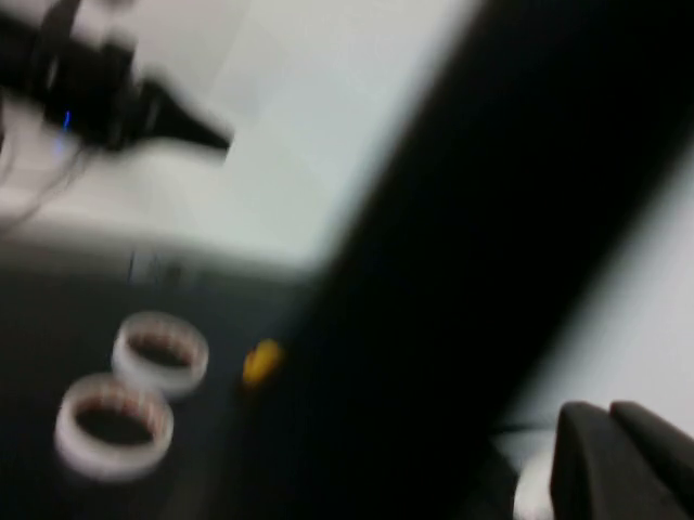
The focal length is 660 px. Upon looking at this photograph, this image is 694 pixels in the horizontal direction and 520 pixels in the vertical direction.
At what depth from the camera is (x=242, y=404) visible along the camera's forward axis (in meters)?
0.636

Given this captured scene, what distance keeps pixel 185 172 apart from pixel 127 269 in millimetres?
204

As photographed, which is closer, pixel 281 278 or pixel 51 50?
pixel 51 50

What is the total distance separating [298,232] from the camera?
3.400 ft

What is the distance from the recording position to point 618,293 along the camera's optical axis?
2.598 ft

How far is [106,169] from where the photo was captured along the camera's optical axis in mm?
858

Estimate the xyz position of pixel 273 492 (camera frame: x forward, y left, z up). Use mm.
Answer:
(566, 61, -187)

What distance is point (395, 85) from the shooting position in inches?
38.50

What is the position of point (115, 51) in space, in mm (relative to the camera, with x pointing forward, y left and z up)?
(406, 140, 137)

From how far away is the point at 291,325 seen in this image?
0.775 m

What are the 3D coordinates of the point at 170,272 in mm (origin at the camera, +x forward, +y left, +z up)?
(761, 201, 3)

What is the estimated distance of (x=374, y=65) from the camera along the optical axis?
940mm

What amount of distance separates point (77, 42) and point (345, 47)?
56.5cm

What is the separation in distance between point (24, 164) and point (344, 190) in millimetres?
456

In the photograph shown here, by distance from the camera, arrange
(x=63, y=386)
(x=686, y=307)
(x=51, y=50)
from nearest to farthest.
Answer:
1. (x=51, y=50)
2. (x=63, y=386)
3. (x=686, y=307)

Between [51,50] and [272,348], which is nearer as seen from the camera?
[51,50]

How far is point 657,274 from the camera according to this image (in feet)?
2.484

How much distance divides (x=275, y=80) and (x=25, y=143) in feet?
1.080

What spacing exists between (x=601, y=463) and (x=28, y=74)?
1.262 ft

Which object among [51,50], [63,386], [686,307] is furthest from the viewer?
[686,307]

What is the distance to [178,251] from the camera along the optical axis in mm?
841

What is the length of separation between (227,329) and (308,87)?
380mm

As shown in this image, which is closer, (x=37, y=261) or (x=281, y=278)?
(x=37, y=261)
